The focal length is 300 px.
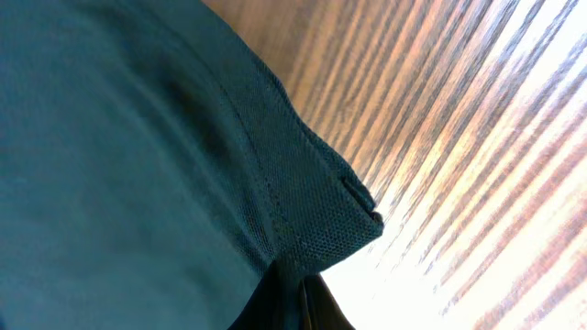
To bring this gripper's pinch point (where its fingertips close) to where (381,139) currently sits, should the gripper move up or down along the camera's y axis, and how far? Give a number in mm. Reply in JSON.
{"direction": "up", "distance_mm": 45}

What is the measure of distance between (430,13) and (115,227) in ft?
0.635

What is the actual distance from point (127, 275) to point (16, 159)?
9.6 centimetres

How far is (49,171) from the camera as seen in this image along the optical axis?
17.5cm

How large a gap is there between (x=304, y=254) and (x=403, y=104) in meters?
0.069

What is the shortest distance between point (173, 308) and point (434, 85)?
194mm

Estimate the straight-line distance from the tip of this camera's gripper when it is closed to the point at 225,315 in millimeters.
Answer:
103

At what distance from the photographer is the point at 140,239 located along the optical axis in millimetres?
175

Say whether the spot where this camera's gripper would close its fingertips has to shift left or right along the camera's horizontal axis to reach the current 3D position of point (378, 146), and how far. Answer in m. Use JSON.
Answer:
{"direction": "right", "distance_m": 0.036}

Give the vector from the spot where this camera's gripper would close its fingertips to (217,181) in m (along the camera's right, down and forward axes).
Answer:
(-0.034, -0.027, 0.046)

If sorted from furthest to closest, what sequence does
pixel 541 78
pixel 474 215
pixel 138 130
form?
pixel 138 130 → pixel 474 215 → pixel 541 78

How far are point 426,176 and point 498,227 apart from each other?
0.123 feet

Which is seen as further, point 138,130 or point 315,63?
point 138,130

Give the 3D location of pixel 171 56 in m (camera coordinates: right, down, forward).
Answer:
(-0.051, -0.047, 0.128)

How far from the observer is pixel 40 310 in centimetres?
22.5

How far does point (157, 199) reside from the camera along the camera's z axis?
0.160 meters

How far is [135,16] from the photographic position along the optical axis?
12.6cm

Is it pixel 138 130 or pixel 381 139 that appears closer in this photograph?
pixel 381 139

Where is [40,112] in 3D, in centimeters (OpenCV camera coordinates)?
(-13.5, -2.8, 15.9)

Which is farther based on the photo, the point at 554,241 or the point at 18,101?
the point at 18,101

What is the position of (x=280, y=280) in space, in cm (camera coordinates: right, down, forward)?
(-0.3, 3.0, 7.6)

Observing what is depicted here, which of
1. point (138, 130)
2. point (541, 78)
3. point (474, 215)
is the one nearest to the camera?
point (541, 78)

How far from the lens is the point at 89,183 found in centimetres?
17.0

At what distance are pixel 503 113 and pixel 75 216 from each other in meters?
0.231

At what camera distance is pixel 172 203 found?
15.7 cm

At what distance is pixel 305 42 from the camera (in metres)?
0.116

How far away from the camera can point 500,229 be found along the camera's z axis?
124 mm
